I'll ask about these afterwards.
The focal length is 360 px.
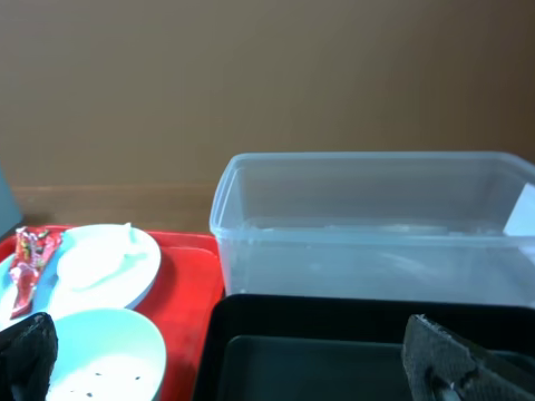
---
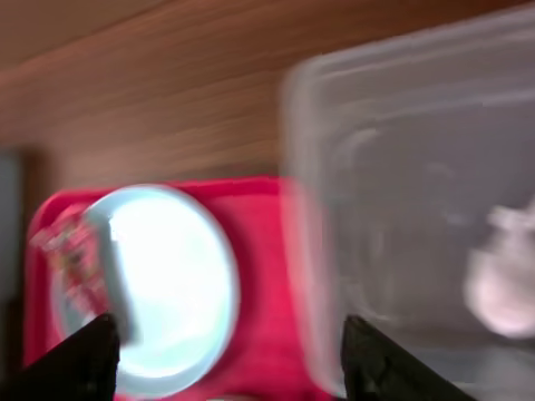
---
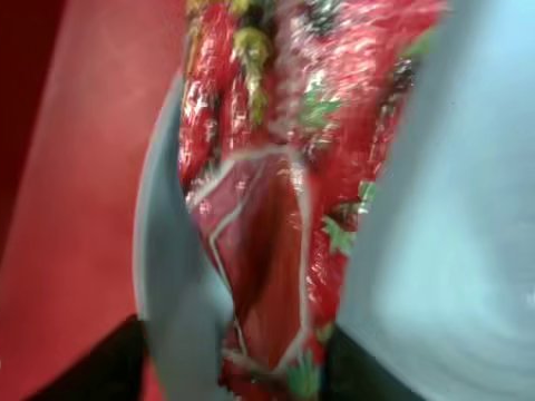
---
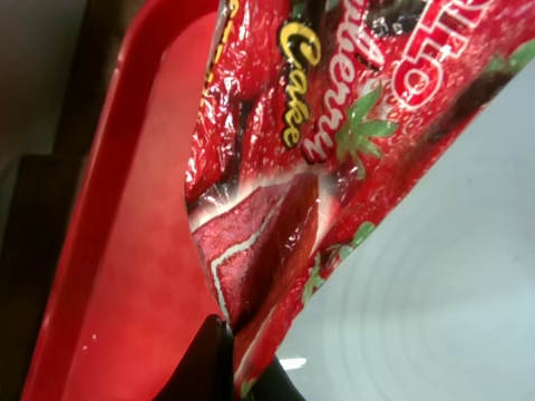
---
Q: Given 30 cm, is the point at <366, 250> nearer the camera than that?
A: Yes
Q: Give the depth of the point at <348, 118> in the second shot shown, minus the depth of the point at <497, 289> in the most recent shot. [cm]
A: 14.0 cm
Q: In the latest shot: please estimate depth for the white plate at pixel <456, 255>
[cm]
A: 15.7 cm
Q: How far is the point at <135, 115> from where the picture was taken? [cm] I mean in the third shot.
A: 10.2 cm
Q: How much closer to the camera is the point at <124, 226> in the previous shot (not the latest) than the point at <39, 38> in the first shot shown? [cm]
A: 41.0 cm
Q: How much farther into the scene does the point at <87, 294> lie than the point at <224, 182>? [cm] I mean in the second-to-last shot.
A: 3.1 cm
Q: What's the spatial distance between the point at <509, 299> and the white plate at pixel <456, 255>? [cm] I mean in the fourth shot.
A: 2.6 cm
